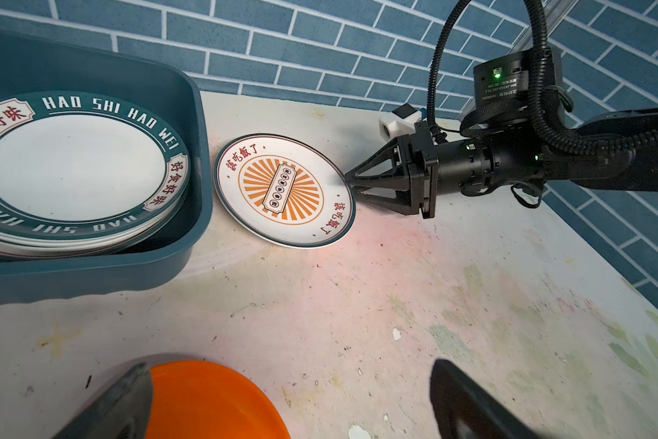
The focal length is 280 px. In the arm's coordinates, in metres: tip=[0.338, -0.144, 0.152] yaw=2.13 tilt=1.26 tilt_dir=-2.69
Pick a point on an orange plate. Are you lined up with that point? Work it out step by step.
Orange plate: at (209, 402)
Spot straight below the gripper: below the picture
Offset right in the picture ~ -0.012 m
Offset up in the picture ~ 0.019 m
Picture right, in the arm's axes = (cos(yaw), sin(yaw)) = (cos(2.13), sin(2.13)) = (-0.531, 0.848)
Picture up, in the arm's axes = (-sin(yaw), cos(yaw)) = (-0.848, -0.531)
Move = offset right * picture right + offset up * picture up = -0.012 * (-0.531, 0.848) + 0.019 * (-0.848, -0.531) = (-0.010, -0.020) m
Goal = tip + move = (0.338, -0.144) + (-0.010, -0.020) = (0.328, -0.164) m
Length of the move = sqrt((-0.010)**2 + (-0.020)**2) = 0.022 m
Lined up (within 0.02 m)? 0.022 >= 0.02, so no
